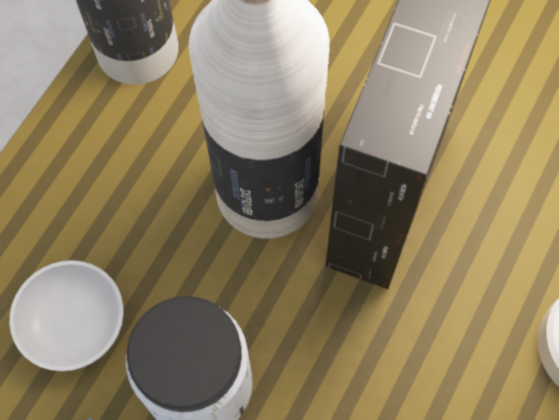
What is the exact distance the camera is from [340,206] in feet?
2.07

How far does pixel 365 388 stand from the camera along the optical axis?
0.72 meters

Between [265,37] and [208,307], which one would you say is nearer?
[265,37]

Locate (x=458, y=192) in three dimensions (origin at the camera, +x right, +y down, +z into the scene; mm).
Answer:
(155, -15, 781)

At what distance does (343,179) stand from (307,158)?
0.239 ft

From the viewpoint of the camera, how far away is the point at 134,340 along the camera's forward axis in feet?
2.03

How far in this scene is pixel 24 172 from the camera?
792 millimetres

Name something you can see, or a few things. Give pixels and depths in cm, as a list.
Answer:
- bowl [66,316]: 73.9 cm

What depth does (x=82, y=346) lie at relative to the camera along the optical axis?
729mm

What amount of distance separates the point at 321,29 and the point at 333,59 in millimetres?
273

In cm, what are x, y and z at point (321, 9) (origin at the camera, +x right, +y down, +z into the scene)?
(4.0, -18.9, 85.3)

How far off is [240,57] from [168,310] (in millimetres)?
192

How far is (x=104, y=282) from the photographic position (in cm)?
73.6

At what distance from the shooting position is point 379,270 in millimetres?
715

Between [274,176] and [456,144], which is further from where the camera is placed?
[456,144]

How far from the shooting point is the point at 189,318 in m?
0.62

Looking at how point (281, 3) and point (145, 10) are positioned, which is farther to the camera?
point (145, 10)

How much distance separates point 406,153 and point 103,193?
33.3cm
